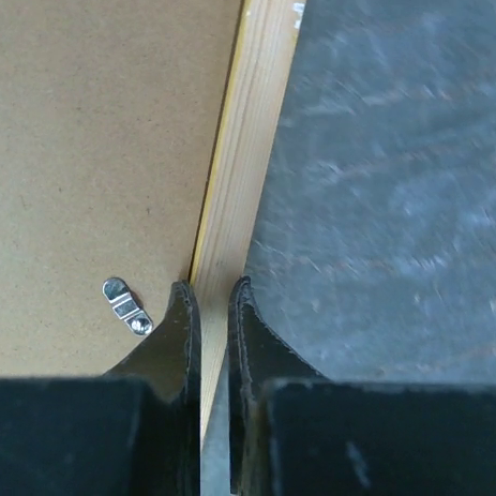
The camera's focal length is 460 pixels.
Prompt: From the wrist camera view, how far is the small metal turn clip from the fingertips? Tell me briefly.
Response: I estimate 3.1 centimetres.

